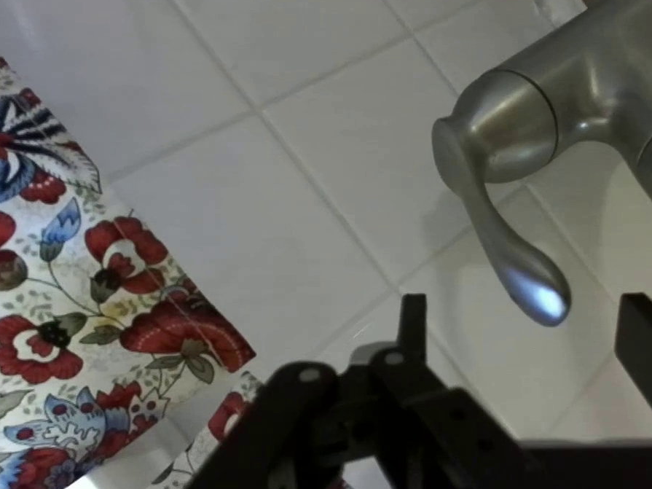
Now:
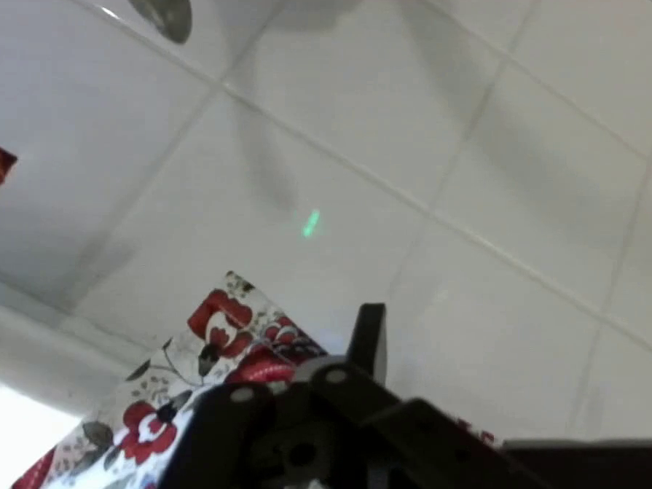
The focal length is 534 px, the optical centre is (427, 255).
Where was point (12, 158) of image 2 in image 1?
[253, 355]
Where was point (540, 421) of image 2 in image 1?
out of view
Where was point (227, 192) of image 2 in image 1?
hidden
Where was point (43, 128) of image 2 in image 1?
[250, 287]
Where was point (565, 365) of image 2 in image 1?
out of view
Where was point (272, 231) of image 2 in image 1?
hidden
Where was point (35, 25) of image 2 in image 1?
[278, 201]
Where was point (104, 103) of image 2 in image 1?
[302, 279]
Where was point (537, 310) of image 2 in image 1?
out of view
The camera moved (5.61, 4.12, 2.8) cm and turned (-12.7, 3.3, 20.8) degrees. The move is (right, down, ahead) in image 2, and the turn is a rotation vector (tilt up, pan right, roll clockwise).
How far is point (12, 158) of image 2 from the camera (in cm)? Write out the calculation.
Same point in image 1: (253, 355)
Lens distortion: small
With the camera's turn undone = (253, 355) rotated by (12.7, -3.3, -20.8) degrees = (250, 299)
Shift in x = 250 - 12 = 238 px
Pixels from centre = 250 - 427 = -177 px
Depth = (focal length × move right - pixels from centre × move ahead) / shift = (534 × 5.61 - (-177) × 2.8) / 238 = (2995.74 - (-495.6)) / 238 = 3491.34 / 238 = 14.7 cm
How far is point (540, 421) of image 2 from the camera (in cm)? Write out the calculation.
Same point in image 1: out of view, so can't triangulate
Estimated depth ≈ 26.6 cm
